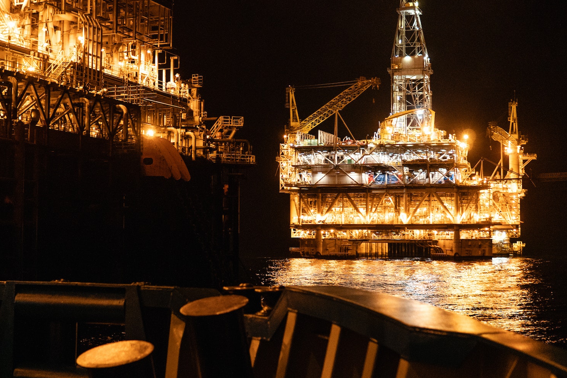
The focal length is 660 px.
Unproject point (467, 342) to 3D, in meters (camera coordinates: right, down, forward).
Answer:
(1.11, 0.92, 4.04)

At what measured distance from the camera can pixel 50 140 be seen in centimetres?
3324

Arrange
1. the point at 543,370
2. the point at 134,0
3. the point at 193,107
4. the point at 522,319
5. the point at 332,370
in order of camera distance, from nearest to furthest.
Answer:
the point at 543,370, the point at 332,370, the point at 522,319, the point at 134,0, the point at 193,107

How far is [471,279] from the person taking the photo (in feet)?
226

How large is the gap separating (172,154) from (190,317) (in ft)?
128

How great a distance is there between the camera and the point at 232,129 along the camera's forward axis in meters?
61.3

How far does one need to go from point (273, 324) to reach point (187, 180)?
131 ft

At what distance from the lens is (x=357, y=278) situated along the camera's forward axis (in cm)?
6898

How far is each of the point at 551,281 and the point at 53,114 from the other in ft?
181

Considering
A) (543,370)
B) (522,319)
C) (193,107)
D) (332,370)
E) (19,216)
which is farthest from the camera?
(193,107)

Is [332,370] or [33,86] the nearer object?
[332,370]

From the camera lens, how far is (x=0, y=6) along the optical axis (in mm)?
40893

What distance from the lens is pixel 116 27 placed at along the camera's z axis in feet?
160

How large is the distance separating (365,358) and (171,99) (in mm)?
50729

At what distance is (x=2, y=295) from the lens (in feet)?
28.2

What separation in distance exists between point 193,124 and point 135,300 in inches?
1927

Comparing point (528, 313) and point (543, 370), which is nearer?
point (543, 370)

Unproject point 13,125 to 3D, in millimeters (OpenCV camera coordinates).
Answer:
(-13357, -3140, 32016)

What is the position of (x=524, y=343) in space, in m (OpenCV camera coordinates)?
(1.42, 0.91, 3.96)

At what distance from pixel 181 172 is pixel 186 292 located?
37.9 metres

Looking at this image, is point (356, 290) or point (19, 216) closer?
point (356, 290)

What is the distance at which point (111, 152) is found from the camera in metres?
37.9

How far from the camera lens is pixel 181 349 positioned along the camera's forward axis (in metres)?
7.39
